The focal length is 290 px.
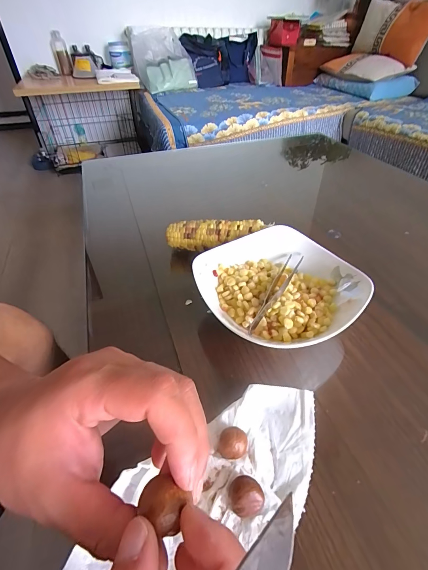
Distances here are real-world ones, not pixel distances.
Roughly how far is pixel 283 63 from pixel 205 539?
2.415 m

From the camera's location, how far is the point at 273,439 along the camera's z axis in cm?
26.8

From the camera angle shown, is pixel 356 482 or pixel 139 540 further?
pixel 356 482

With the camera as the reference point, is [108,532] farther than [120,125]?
No

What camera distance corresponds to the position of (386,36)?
162.5 centimetres

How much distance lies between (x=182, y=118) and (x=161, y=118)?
10.2 centimetres

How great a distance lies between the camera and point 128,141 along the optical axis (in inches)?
80.73

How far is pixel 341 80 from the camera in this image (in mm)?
1756

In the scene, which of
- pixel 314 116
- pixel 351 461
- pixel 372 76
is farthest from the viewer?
pixel 372 76

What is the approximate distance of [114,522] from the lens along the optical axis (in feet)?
0.470

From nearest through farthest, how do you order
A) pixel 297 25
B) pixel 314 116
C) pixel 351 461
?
pixel 351 461, pixel 314 116, pixel 297 25

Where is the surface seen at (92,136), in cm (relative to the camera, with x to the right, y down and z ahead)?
(-86.9, -107.6, 200.5)

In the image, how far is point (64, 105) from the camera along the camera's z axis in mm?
1796

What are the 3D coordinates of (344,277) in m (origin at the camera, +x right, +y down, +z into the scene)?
(0.159, -0.012, 0.350)

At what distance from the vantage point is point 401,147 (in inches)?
49.12

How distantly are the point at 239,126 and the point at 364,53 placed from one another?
3.977ft

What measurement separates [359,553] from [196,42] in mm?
2354

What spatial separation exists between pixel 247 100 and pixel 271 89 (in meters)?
0.521

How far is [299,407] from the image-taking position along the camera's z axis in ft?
0.914

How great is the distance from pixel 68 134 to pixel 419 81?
2.289 metres

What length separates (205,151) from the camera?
84.5cm

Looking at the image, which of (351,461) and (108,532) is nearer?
(108,532)

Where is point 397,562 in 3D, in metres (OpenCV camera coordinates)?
(0.126, 0.188, 0.218)
